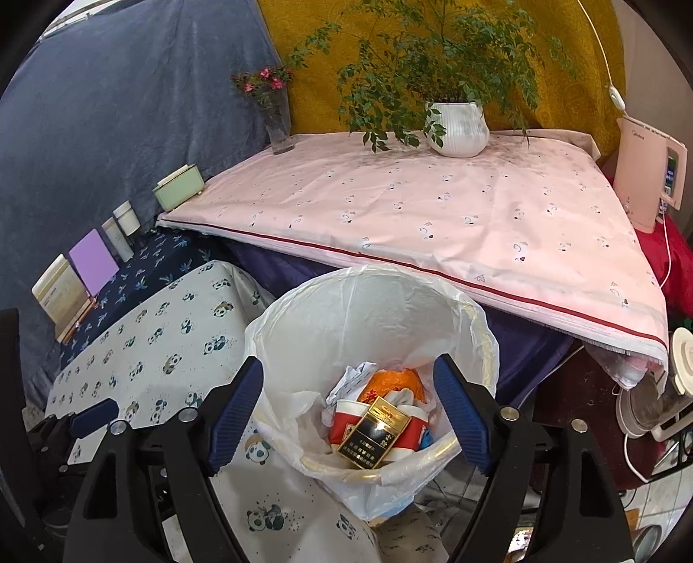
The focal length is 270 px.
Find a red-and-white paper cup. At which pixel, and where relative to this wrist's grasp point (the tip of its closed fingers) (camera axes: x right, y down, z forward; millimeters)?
(347, 422), offset (-3, 143, 207)

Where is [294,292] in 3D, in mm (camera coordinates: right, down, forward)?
(-66, 2, 325)

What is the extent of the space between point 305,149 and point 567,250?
0.931 metres

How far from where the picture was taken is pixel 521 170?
0.436 meters

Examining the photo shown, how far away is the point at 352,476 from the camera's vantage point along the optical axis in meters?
0.166

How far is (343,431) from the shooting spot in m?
0.333

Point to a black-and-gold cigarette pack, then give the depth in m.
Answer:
(374, 432), 0.310 m

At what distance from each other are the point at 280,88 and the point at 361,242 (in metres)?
0.913

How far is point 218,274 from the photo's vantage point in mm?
452

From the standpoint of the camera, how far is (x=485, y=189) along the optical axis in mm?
398

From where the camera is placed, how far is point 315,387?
1.240 ft

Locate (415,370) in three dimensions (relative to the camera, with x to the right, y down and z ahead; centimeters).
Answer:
(10.9, 12.9, 41.9)

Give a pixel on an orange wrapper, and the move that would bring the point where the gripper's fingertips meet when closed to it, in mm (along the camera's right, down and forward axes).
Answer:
[394,381], offset (73, 108, 280)

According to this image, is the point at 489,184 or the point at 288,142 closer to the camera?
the point at 489,184

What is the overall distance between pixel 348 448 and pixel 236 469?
157 millimetres

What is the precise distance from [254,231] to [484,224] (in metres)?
0.381

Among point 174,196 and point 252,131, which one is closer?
point 174,196

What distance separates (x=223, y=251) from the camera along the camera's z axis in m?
0.844

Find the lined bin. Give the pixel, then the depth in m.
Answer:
(373, 347), 0.415 m

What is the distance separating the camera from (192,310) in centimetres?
38.7
